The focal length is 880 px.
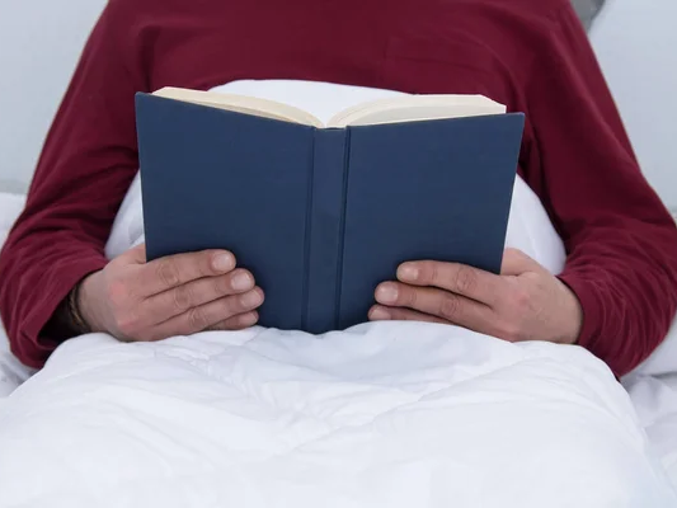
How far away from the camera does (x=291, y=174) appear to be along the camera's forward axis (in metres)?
0.82

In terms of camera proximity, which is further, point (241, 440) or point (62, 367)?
point (62, 367)

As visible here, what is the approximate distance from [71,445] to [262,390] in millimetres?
182

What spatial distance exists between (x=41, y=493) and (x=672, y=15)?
1345mm

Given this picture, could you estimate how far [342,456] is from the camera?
0.68m

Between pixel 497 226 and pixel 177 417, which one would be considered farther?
pixel 497 226

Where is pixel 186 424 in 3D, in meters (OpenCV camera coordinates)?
(-0.12, 0.14, 0.71)

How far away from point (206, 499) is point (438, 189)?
37cm

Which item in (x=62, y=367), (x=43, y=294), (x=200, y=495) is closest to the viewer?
(x=200, y=495)

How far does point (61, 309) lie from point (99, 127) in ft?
0.94

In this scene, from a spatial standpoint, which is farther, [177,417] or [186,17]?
[186,17]

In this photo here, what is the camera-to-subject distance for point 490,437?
683 millimetres

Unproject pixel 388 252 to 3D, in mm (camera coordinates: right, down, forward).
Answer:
(49, -2, 871)

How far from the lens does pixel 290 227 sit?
850 mm

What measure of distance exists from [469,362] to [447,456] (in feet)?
0.54

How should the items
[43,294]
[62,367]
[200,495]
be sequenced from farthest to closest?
[43,294] > [62,367] > [200,495]

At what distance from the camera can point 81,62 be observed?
1.27 meters

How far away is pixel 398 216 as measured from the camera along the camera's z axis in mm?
852

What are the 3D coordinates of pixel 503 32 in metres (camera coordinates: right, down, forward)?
(0.23, -0.31, 1.21)

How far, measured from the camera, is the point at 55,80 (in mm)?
1659

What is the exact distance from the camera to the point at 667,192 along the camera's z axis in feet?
5.28

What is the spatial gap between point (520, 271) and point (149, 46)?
0.62 m

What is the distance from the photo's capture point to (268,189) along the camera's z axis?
2.73 feet
